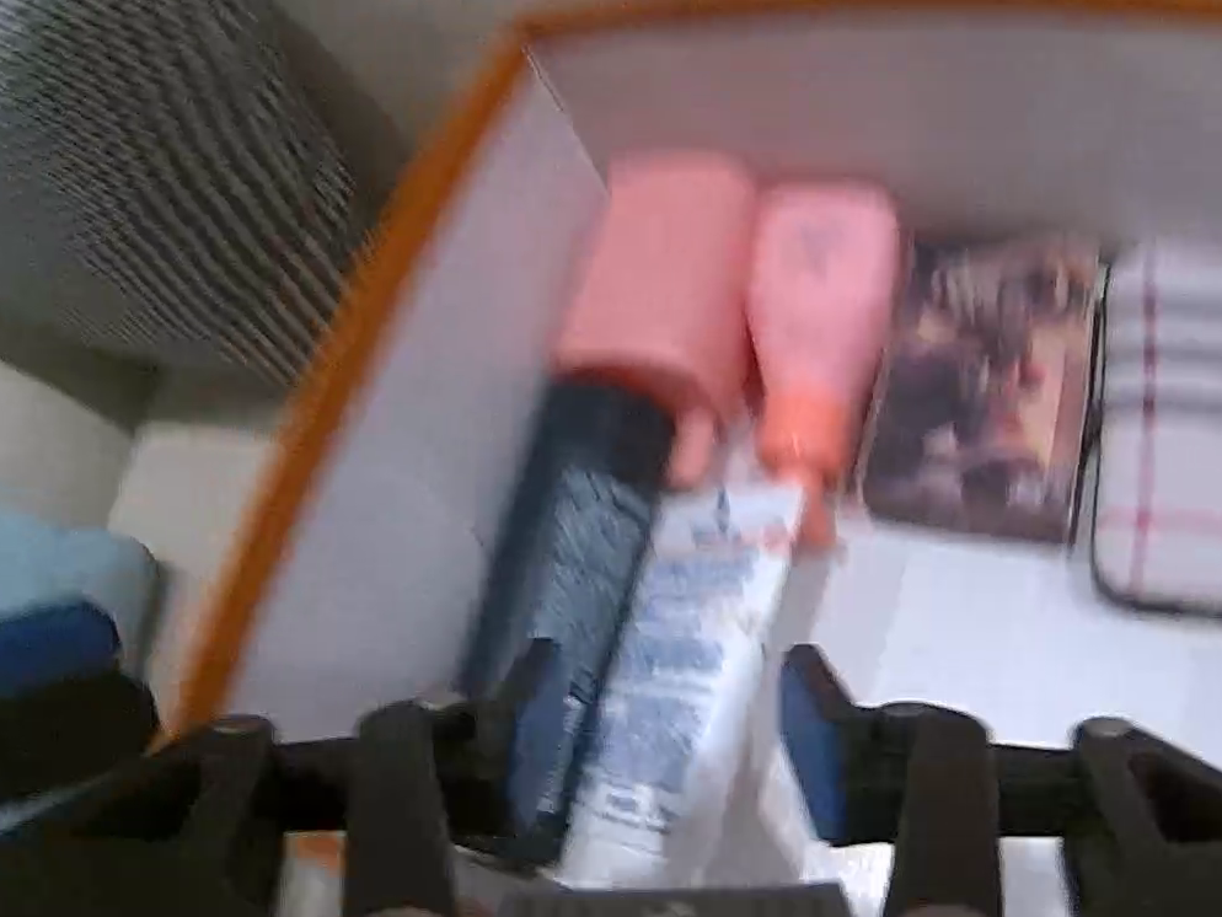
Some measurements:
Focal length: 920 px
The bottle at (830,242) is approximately 3.4 cm in width.
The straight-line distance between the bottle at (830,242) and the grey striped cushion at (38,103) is 24.9 cm.
